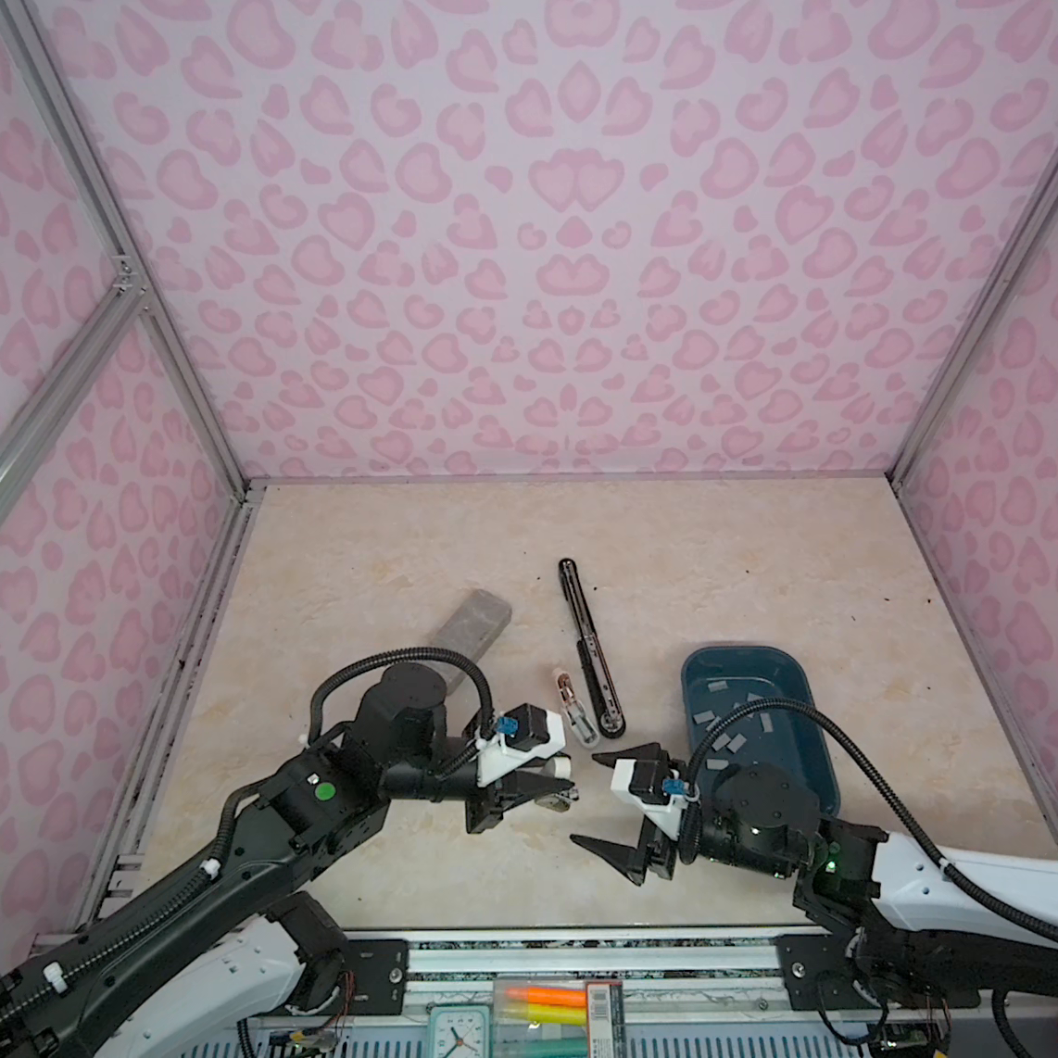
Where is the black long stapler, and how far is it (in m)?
(601, 683), 0.948 m
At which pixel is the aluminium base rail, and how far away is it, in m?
(684, 992), 0.740 m
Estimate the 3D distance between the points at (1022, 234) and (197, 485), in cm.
127.0
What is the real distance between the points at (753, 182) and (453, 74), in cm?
39.5
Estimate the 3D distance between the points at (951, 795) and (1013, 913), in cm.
44.9
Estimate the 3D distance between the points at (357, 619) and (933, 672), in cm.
85.0
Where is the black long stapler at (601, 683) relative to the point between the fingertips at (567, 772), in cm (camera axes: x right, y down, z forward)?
6.0, -3.4, 25.8
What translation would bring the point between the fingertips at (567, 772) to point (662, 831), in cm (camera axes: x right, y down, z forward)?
8.6, 4.0, -4.5
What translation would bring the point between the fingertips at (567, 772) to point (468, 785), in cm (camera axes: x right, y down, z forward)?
-9.2, -1.1, -6.6
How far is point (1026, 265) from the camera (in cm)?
93.5
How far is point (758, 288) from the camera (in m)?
1.000
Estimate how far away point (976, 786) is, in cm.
88.5
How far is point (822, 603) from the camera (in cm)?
106.7
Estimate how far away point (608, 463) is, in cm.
124.6
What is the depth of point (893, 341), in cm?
106.9
